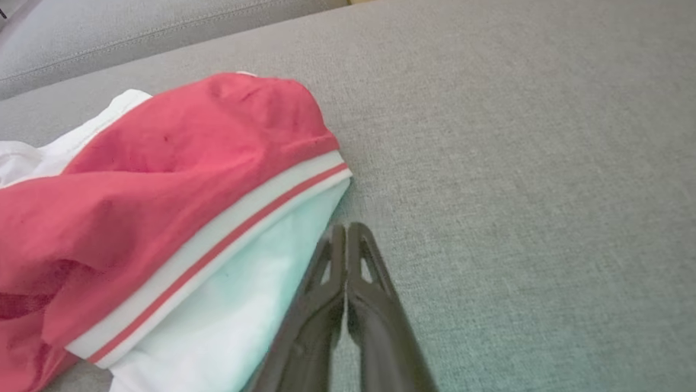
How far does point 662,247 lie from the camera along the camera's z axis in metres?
0.154

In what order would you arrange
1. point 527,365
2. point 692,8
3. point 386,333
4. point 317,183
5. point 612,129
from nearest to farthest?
point 386,333
point 527,365
point 317,183
point 612,129
point 692,8

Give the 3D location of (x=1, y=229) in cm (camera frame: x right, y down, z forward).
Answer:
(-13.7, 1.3, 14.2)

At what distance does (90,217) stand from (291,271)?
0.079 m

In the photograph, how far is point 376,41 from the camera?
295mm

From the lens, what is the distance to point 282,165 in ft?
0.531

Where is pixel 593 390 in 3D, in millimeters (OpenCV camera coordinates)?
(86, 68, 129)

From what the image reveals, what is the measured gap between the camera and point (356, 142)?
0.217 m

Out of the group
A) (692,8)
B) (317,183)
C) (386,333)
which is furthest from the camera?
(692,8)

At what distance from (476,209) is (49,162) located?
10.39 inches

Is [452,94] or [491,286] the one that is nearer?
[491,286]

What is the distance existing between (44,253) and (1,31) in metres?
2.460

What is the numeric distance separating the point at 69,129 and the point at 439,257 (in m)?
0.293

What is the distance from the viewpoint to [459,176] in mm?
191

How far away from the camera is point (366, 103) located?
0.785 feet

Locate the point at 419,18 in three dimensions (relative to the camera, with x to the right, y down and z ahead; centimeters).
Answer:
(6.0, -14.7, 31.5)

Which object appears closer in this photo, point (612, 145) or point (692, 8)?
point (612, 145)

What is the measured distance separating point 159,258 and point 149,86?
0.219m

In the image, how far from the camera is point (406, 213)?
0.182m

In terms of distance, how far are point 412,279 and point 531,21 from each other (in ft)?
0.764

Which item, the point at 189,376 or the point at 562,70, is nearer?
the point at 189,376

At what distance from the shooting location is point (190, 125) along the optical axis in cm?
17.5

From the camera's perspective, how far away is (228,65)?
12.11 inches
